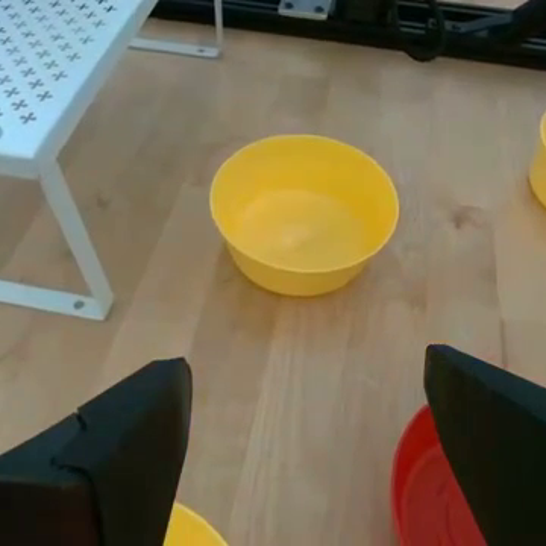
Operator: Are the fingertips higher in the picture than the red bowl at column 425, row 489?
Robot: yes
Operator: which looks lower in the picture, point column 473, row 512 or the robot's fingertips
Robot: point column 473, row 512
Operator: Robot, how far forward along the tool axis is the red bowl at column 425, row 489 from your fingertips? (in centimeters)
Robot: 10.2 cm
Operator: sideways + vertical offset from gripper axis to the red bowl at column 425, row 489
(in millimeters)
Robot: right: 75 mm; down: 131 mm
